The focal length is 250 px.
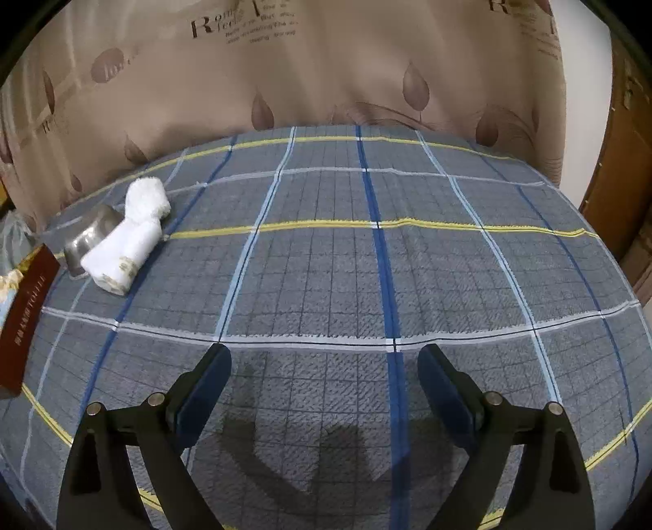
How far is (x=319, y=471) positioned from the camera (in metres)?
0.088

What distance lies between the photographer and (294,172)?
28.5 centimetres

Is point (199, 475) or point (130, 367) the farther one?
point (130, 367)

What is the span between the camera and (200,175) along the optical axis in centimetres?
32.0

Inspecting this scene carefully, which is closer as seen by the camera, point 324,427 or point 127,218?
point 324,427

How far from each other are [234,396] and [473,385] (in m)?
0.112

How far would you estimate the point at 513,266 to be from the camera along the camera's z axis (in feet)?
0.531

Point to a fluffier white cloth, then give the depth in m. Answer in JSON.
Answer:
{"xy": [148, 200], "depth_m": 0.221}

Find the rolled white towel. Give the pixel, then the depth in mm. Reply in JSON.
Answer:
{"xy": [122, 255], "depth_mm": 171}

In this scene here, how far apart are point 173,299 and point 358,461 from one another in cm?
16.5

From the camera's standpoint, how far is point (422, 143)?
0.338m

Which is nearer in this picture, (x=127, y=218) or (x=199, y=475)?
(x=199, y=475)

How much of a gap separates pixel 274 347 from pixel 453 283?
0.123m

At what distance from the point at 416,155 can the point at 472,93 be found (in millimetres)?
204

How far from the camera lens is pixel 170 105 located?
313mm

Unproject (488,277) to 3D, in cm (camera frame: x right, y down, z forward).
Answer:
(12.1, 0.1, 15.8)

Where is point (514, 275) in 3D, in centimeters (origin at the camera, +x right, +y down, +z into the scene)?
(14.8, -0.1, 15.6)

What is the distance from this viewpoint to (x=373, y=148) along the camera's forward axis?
12.70 inches

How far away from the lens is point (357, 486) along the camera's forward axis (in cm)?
8.1
